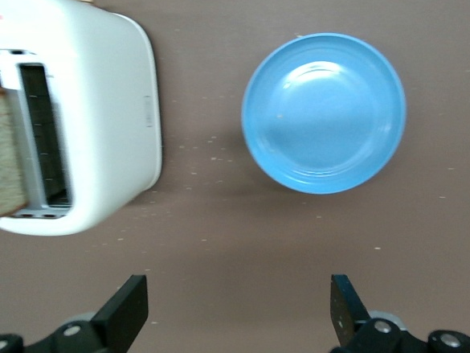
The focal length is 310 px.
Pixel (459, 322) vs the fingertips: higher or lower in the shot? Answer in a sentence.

In the shot, pixel (459, 322) appears lower than the fingertips.

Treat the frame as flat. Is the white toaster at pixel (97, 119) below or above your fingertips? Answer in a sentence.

The white toaster at pixel (97, 119) appears above the fingertips in the frame.

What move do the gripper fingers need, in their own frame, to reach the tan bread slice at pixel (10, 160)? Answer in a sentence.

To touch the tan bread slice at pixel (10, 160), the robot must shift its gripper 0.211 m to the left, 0.055 m up and 0.114 m forward.

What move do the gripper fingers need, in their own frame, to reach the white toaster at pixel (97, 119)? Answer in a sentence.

To touch the white toaster at pixel (97, 119), the robot must shift its gripper 0.136 m to the left, 0.092 m up and 0.122 m forward.

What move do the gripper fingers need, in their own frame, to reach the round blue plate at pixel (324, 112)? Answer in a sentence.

To touch the round blue plate at pixel (324, 112), the robot must shift its gripper 0.093 m to the right, 0.106 m up and 0.246 m forward.

